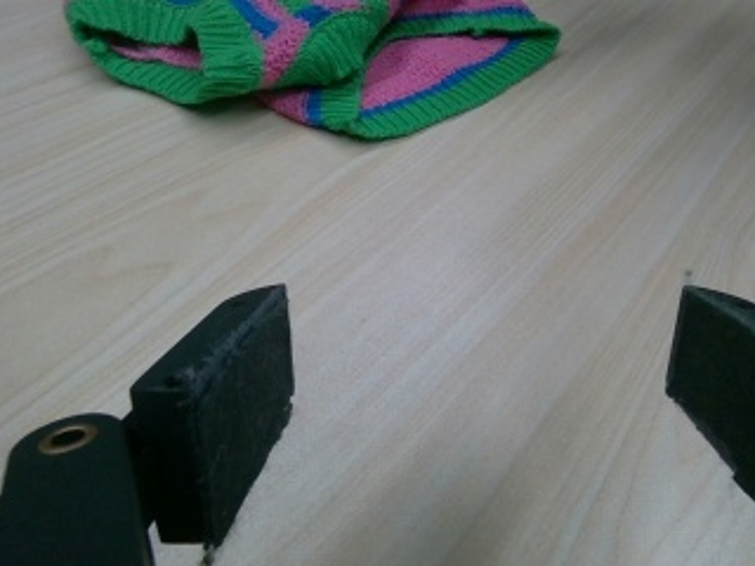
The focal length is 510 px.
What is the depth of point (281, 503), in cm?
13.5
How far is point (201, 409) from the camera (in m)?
0.065
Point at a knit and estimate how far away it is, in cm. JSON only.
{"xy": [369, 67], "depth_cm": 25.6}
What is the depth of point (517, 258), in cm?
19.3
